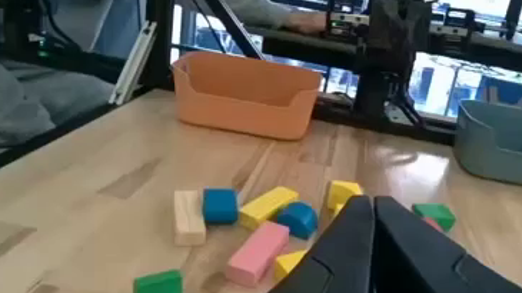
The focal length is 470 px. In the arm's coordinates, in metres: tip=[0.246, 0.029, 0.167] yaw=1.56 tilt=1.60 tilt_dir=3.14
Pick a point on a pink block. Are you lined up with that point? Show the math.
Pink block: at (252, 260)
Where the gripper would land if it went straight down: below the picture
Offset right in the picture ≈ -0.042 m
Offset up in the picture ≈ 0.215 m
Picture right, in the arm's axes = (cos(yaw), sin(yaw)) = (cos(1.56), sin(1.56)) = (0.011, 1.000)
Picture up, in the arm's axes = (-sin(yaw), cos(yaw)) = (-1.000, 0.011)
Move = offset right * picture right + offset up * picture up = -0.042 * (0.011, 1.000) + 0.215 * (-1.000, 0.011) = (-0.215, -0.040) m
Target = tip + move = (0.246, 0.029) + (-0.215, -0.040) = (0.031, -0.011) m
Distance to move = sqrt((-0.215)^2 + (-0.040)^2) = 0.219 m
Lined up (within 0.02 m)? 0.219 >= 0.02, so no
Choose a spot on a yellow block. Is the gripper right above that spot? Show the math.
Yellow block: at (268, 205)
Where the gripper would land if it went straight down: below the picture
Offset right in the picture ≈ -0.042 m
Offset up in the picture ≈ 0.305 m
Picture right, in the arm's axes = (cos(yaw), sin(yaw)) = (cos(1.56), sin(1.56)) = (0.011, 1.000)
Picture up, in the arm's axes = (-sin(yaw), cos(yaw)) = (-1.000, 0.011)
Move = offset right * picture right + offset up * picture up = -0.042 * (0.011, 1.000) + 0.305 * (-1.000, 0.011) = (-0.305, -0.039) m
Target = tip + move = (0.246, 0.029) + (-0.305, -0.039) = (-0.059, -0.010) m
Distance to move = sqrt((-0.305)^2 + (-0.039)^2) = 0.307 m
Lined up (within 0.02 m)? 0.307 >= 0.02, so no
